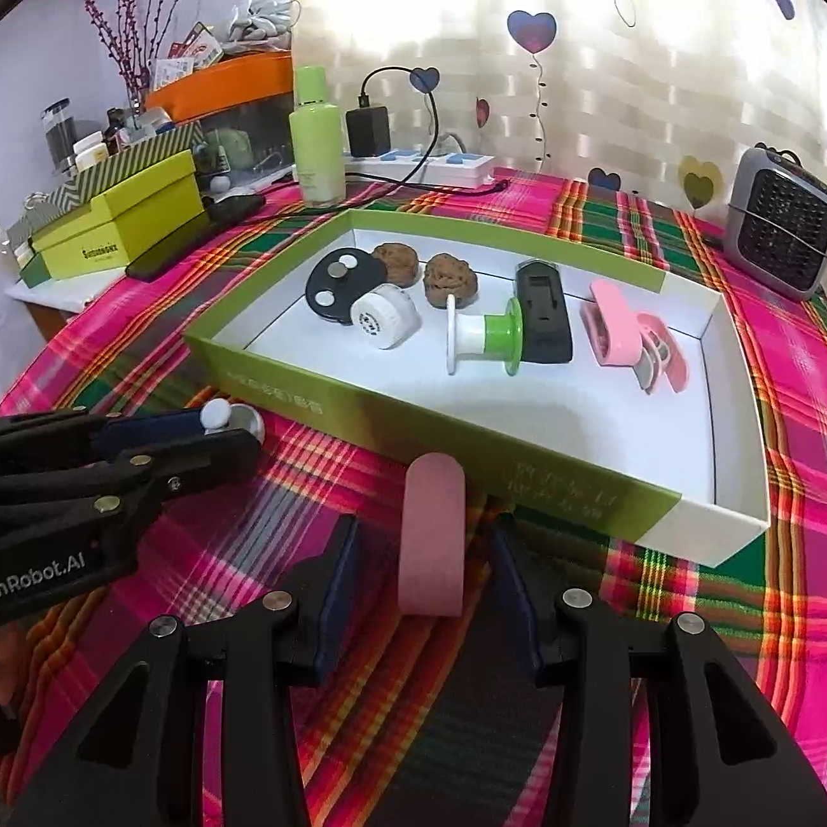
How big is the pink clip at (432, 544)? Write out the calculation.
Physical size ≈ 4.8 cm
Edges: (429, 616), (438, 453)
Size in pixels = √((438 - 429)² + (616 - 453)²) = 163 px
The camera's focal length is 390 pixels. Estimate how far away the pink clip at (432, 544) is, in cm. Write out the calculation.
Distance from the camera = focal length · physical size / size in pixels = 390 · 4.8 / 163 = 11.5 cm
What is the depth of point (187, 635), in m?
0.064
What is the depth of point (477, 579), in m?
0.118
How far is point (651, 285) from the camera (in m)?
0.180
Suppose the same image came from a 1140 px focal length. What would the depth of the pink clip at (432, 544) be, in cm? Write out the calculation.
Distance from the camera = focal length · physical size / size in pixels = 1140 · 4.8 / 163 = 33.6 cm
